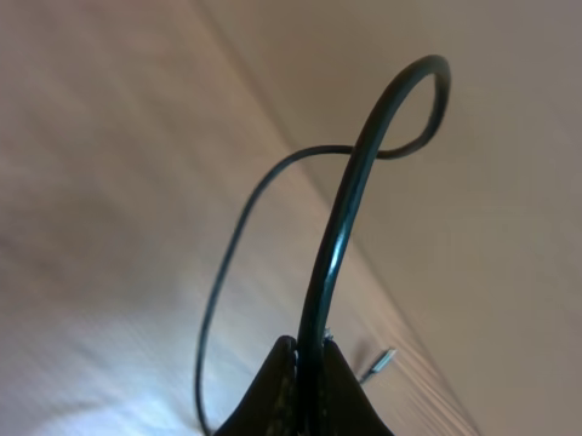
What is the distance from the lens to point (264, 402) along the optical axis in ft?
0.21

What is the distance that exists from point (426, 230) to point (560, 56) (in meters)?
0.17

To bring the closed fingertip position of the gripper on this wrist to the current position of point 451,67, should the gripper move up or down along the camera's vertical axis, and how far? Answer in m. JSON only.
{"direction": "up", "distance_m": 0.134}

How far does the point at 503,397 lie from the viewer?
0.40m

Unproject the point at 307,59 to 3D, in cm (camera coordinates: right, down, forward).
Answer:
(1.4, -13.7, 34.0)

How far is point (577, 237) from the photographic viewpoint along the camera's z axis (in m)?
0.26

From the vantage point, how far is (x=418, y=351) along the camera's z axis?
0.45m

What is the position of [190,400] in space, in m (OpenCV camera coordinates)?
(-0.082, 0.151, 0.329)

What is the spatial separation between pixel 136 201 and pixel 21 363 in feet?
0.47

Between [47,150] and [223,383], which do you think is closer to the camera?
[47,150]

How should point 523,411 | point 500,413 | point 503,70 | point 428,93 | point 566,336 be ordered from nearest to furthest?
point 503,70, point 428,93, point 566,336, point 523,411, point 500,413

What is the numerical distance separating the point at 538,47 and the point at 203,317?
31.4 cm

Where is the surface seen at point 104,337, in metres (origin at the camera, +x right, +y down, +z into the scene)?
(-0.143, 0.092, 0.310)

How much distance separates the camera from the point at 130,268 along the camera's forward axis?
1.075ft

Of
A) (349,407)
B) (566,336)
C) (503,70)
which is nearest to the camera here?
(349,407)

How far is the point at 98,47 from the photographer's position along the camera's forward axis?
1.152 feet

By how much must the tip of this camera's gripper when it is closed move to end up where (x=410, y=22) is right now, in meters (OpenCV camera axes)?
(0.076, -0.166, 0.165)

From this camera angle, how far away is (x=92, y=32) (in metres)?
0.35

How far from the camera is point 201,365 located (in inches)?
13.33

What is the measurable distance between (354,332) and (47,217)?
30.1 cm

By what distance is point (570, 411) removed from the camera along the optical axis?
13.53 inches

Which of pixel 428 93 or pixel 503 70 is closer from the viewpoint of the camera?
pixel 503 70

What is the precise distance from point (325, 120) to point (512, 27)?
0.572ft

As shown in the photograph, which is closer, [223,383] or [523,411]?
[223,383]

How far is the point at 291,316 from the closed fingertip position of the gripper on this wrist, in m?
0.30

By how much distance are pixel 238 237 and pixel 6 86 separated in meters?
0.22

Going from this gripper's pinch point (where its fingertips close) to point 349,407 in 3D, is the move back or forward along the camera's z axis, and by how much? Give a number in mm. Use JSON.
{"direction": "back", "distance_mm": 34}
